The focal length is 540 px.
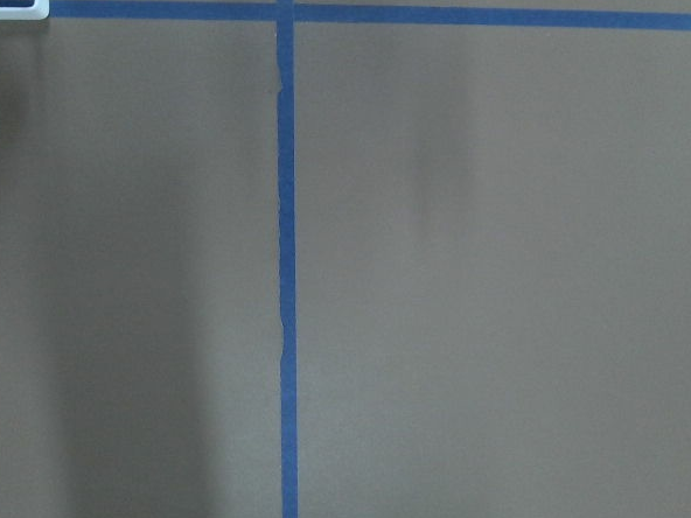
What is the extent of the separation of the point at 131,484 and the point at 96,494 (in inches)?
0.85

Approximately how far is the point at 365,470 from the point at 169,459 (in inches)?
4.75

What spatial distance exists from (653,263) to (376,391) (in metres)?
0.193

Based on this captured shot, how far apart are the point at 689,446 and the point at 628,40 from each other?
26.4 cm

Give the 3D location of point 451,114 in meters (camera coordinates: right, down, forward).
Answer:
(0.063, -0.086, 0.324)

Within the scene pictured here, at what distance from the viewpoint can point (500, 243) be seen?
0.333 m

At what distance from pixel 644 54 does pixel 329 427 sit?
30.0cm

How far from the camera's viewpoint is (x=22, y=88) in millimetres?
301

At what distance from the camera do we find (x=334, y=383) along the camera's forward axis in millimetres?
332

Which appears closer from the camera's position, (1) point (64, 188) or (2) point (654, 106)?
(1) point (64, 188)

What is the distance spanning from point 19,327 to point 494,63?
12.62 inches

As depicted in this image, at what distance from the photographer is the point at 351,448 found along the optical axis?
0.337m

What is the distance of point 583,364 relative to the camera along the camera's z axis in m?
0.345

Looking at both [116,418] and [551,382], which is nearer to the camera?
[116,418]

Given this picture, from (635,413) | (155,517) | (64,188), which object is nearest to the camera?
(64,188)

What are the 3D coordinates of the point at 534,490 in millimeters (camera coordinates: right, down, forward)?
(122, 150, 350)

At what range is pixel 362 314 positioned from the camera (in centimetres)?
33.0

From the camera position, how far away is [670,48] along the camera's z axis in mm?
332

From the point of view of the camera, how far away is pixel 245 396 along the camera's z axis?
1.076 ft

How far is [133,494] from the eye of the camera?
327 millimetres

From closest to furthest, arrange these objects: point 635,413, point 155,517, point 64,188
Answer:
point 64,188 → point 155,517 → point 635,413

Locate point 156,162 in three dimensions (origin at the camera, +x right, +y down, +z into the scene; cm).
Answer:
(-10.9, -5.6, 31.1)
